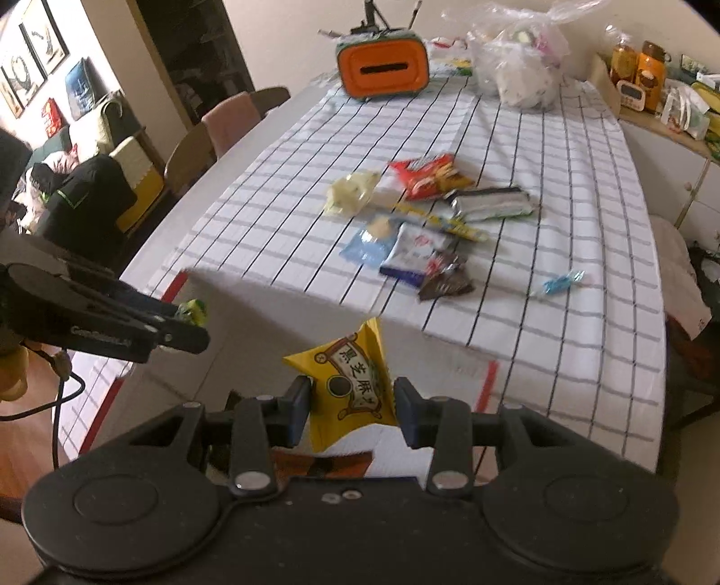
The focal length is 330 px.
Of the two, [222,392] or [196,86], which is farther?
[196,86]

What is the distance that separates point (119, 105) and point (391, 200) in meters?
2.017

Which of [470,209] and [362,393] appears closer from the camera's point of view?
[362,393]

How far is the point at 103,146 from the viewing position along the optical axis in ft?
4.677

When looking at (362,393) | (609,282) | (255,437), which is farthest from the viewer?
(609,282)

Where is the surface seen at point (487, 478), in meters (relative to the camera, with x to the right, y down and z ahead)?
(0.109, 0.141, 0.231)

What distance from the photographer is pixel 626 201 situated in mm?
365

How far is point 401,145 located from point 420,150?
38mm

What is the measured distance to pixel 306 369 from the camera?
0.141 m

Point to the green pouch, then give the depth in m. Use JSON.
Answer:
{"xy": [194, 310], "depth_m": 0.213}

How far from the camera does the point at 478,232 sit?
1.210ft

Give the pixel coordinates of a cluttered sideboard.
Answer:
[666, 103]

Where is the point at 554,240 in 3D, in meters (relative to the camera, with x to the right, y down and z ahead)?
(0.248, -0.079, 0.353)

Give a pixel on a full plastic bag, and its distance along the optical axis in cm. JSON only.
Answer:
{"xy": [518, 62], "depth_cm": 45.3}

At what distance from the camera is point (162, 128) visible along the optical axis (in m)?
1.716

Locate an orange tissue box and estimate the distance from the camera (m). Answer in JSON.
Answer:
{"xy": [382, 68], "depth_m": 0.564}

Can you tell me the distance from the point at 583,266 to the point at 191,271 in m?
0.421

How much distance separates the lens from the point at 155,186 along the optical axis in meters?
1.719

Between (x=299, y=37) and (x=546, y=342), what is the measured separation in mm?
1223

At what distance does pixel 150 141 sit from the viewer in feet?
5.375

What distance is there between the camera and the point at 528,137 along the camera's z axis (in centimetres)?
48.2

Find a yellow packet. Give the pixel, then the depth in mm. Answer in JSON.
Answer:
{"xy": [350, 386], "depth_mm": 140}
